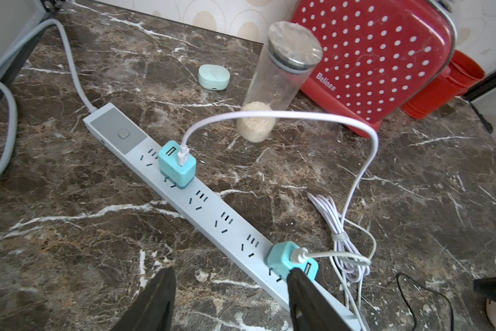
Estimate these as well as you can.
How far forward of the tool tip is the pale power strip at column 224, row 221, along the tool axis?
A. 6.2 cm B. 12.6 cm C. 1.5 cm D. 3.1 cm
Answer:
B.
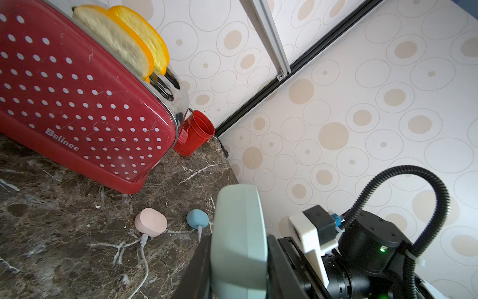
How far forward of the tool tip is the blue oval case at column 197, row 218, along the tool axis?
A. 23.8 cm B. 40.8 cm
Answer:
A.
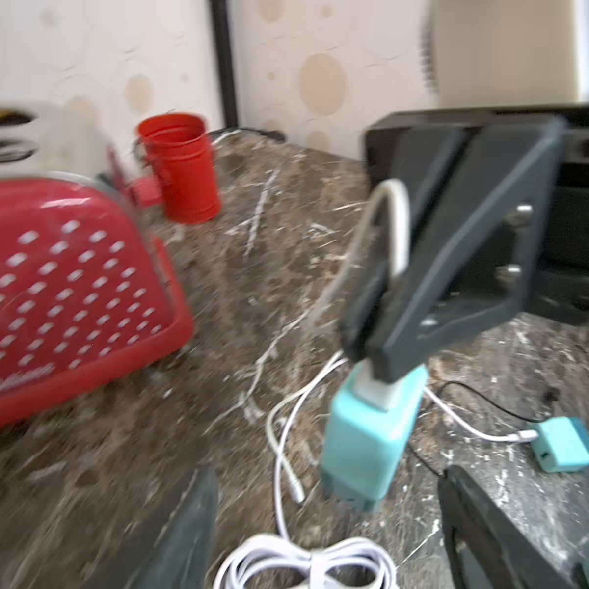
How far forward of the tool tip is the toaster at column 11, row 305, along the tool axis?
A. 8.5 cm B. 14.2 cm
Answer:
B.
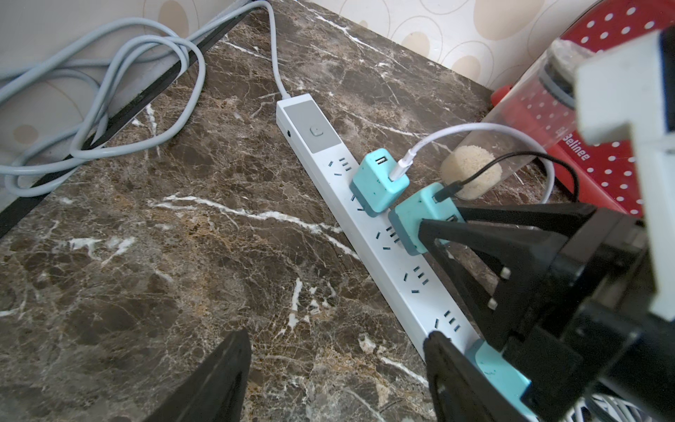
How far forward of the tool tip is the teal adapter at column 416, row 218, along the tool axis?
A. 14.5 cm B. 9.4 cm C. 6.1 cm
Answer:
B.
